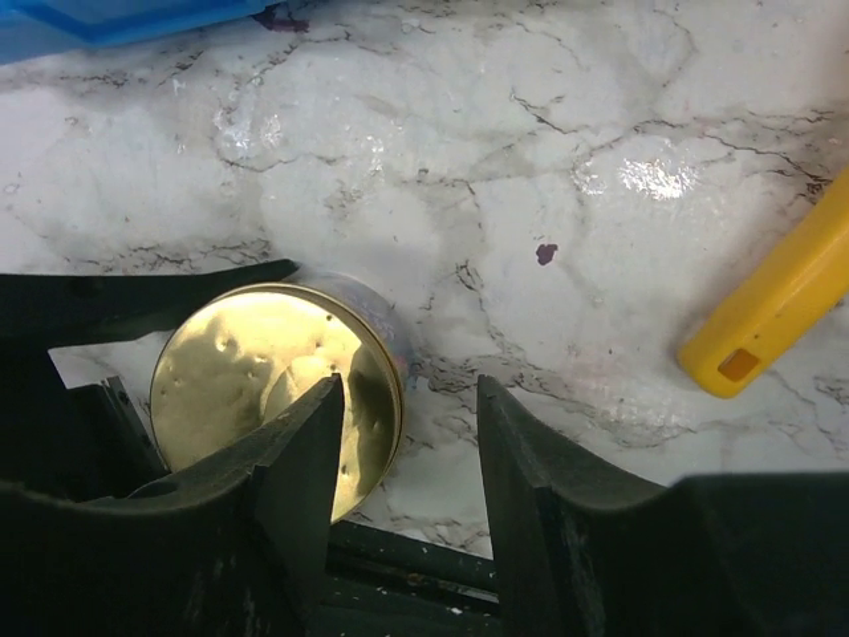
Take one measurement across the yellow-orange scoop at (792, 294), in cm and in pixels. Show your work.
Actual span ≈ 2.6 cm
Endpoints: (760, 265), (818, 318)
Span in pixels = √((818 - 760)² + (318 - 265)²) = 79 px
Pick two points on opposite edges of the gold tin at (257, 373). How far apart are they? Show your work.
Actual span ≈ 7.9 cm
Endpoints: (167, 345), (402, 419)
Span in pixels = √((402 - 167)² + (419 - 345)²) = 246 px
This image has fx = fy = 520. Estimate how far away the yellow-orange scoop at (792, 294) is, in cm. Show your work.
Distance = focal length × actual span / span in pixels = 520 × 2.6 / 79 = 17.1 cm
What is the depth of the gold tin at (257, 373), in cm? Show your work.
Distance = focal length × actual span / span in pixels = 520 × 7.9 / 246 = 16.7 cm
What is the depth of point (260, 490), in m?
0.076
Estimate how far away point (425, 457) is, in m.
0.232
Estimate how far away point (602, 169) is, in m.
0.206
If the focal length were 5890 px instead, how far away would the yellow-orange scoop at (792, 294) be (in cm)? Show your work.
Distance = focal length × actual span / span in pixels = 5890 × 2.6 / 79 = 193.8 cm
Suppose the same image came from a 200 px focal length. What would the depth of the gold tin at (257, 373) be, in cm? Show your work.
Distance = focal length × actual span / span in pixels = 200 × 7.9 / 246 = 6.4 cm
